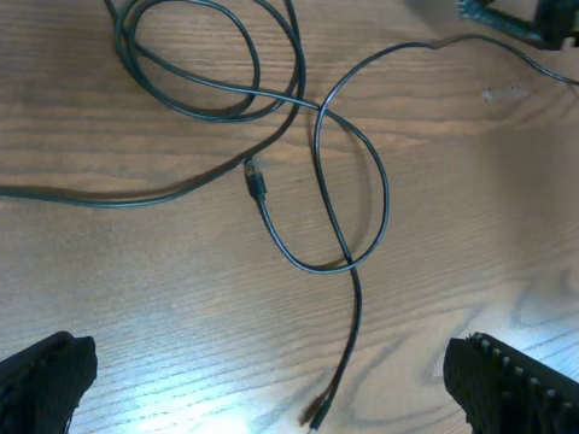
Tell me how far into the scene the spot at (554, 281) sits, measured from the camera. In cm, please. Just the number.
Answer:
48.5
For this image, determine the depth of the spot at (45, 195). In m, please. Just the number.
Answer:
0.257
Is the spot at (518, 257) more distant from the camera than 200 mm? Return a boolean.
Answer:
True
